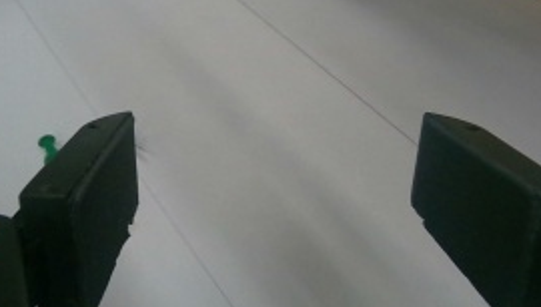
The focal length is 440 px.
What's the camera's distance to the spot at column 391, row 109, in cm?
18.7 cm
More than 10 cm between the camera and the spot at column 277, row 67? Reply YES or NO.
YES
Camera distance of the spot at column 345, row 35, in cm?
20.9 cm
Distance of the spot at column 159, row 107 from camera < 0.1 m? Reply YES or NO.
NO
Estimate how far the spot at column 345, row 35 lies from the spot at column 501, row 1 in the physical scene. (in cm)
7.6 cm
